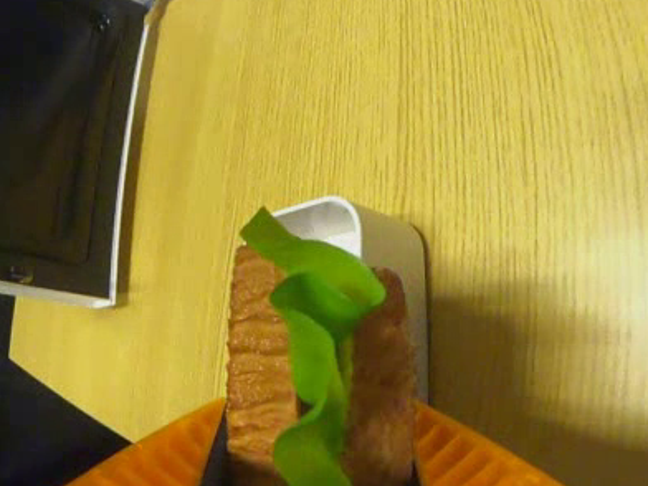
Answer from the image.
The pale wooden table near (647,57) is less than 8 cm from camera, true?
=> no
